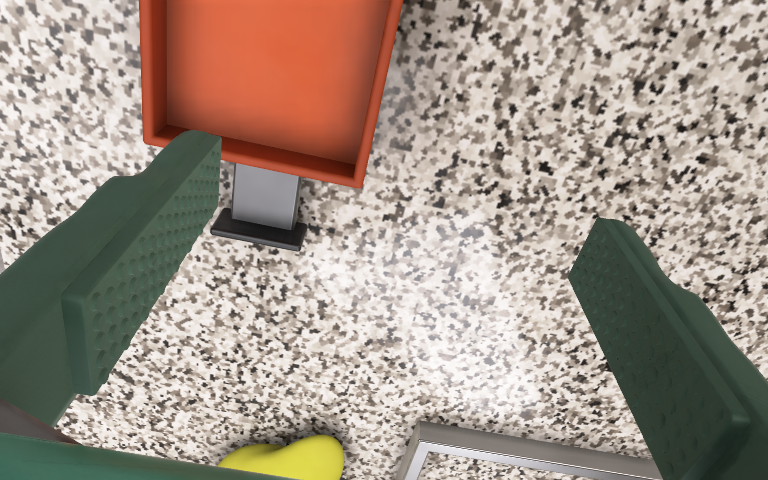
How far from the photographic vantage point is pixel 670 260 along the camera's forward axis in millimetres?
310

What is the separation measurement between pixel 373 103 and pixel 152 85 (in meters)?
0.09

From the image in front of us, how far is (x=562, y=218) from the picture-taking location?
29.7 cm

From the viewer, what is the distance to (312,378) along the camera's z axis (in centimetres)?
37.1

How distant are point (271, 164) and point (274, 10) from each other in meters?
0.06

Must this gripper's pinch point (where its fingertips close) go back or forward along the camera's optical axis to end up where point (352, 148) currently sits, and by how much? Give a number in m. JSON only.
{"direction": "forward", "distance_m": 0.100}

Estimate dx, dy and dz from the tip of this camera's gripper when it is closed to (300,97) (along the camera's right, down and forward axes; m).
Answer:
(-0.044, -0.057, 0.088)

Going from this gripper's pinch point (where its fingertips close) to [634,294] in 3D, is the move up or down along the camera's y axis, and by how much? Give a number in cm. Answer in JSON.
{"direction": "down", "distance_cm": 2.1}

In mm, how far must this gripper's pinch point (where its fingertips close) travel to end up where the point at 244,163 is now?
114

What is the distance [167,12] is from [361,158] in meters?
0.10

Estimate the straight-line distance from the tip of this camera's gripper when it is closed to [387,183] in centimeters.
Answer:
14.4

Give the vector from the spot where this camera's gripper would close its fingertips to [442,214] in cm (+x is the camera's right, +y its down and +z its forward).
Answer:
(2.7, -0.7, 15.2)

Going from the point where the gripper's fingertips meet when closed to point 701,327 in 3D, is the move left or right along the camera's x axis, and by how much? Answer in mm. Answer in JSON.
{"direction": "right", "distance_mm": 59}

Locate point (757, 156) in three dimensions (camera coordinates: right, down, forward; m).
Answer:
(0.199, -0.045, 0.274)

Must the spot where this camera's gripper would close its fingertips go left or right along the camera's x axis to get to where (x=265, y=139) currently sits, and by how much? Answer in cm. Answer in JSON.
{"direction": "left", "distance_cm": 6.3}

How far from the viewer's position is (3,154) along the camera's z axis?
0.936 feet

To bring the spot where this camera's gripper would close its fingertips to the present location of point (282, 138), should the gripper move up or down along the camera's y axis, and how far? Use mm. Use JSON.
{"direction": "up", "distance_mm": 40}

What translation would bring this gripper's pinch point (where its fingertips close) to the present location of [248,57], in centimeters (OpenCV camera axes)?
(-6.6, -7.2, 8.0)

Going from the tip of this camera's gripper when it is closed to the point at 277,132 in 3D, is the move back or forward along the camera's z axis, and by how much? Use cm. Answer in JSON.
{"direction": "forward", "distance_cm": 9.7}

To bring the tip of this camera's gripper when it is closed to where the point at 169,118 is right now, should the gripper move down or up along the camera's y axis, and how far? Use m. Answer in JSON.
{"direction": "up", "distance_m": 0.049}
